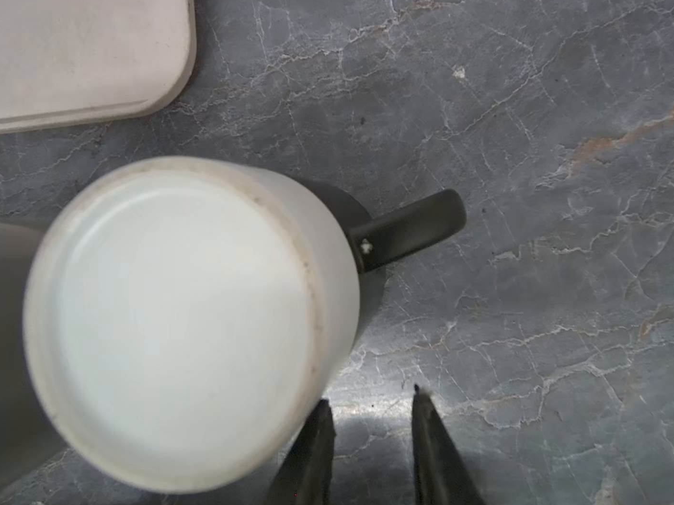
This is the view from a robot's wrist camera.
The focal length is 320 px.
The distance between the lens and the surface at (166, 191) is 2.7 inches.
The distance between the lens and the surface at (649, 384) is 5.9 inches.
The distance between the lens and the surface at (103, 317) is 3.0 inches.
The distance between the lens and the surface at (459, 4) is 6.1 inches.
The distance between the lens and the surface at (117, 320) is 3.0 inches.
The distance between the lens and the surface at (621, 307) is 5.9 inches.
